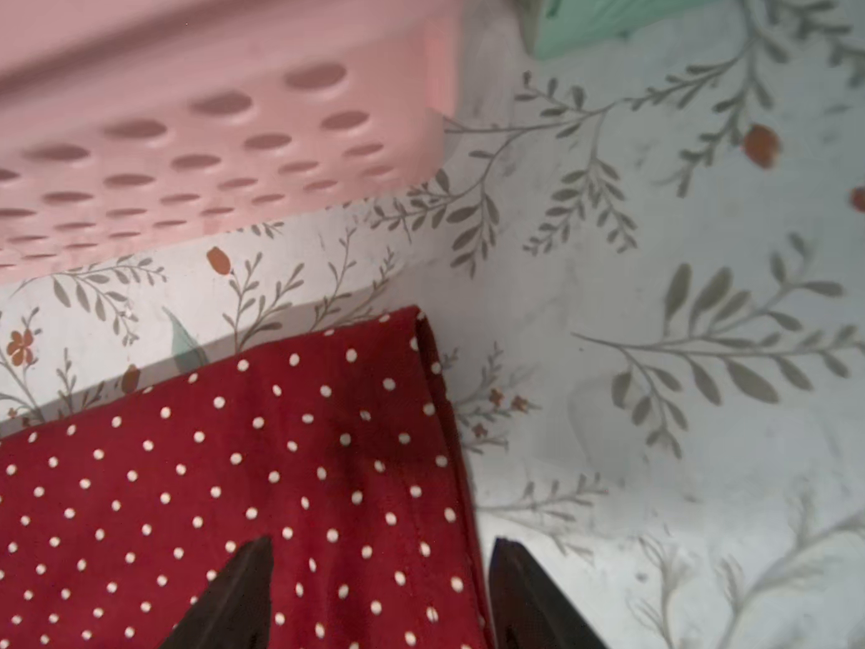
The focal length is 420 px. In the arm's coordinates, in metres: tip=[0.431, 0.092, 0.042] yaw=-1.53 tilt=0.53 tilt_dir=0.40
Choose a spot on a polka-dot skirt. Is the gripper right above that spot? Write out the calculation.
Polka-dot skirt: at (6, 578)
Spot straight below the gripper: (411, 514)
Offset right in the image ≈ -0.151 m
Offset up in the image ≈ -0.035 m
Image right, in the arm's axes = (cos(yaw), sin(yaw)) = (cos(-1.53), sin(-1.53)) = (0.041, -0.999)
Image up, in the arm's axes = (-sin(yaw), cos(yaw)) = (0.999, 0.041)
Move = offset right × image right + offset up × image up = -0.151 × (0.041, -0.999) + (-0.035) × (0.999, 0.041) = (-0.041, 0.149) m
Target = tip + move = (0.431, 0.092) + (-0.041, 0.149) = (0.390, 0.241) m
Length of the move = √((-0.041)² + 0.149²) = 0.155 m
Lined up (within 0.02 m)? 0.155 ≥ 0.02, so no
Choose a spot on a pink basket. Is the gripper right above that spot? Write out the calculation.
Pink basket: at (6, 185)
Spot straight below the gripper: (411, 514)
Offset right in the image ≈ -0.062 m
Offset up in the image ≈ 0.073 m
Image right, in the arm's axes = (cos(yaw), sin(yaw)) = (cos(-1.53), sin(-1.53)) = (0.041, -0.999)
Image up, in the arm's axes = (-sin(yaw), cos(yaw)) = (0.999, 0.041)
Move = offset right × image right + offset up × image up = -0.062 × (0.041, -0.999) + 0.073 × (0.999, 0.041) = (0.070, 0.065) m
Target = tip + move = (0.431, 0.092) + (0.070, 0.065) = (0.501, 0.157) m
Length of the move = √(0.070² + 0.065²) = 0.096 m
Lined up (within 0.02 m)? 0.096 ≥ 0.02, so no
